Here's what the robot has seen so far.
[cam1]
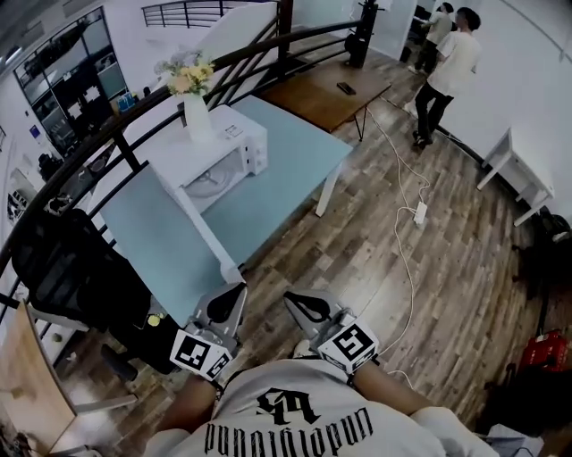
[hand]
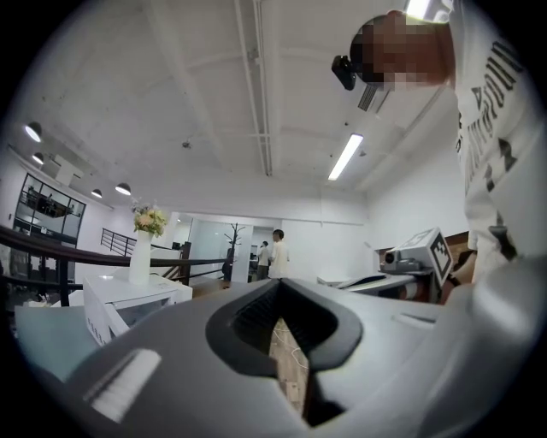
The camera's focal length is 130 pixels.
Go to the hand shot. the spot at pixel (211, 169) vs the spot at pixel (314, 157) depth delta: 67 centimetres.
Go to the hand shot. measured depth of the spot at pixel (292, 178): 354 centimetres.
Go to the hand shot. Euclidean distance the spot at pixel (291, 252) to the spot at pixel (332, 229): 127 centimetres.
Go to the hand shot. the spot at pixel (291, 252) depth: 311 centimetres.
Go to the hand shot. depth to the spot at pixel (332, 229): 325 centimetres.
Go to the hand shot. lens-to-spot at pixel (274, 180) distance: 352 centimetres.
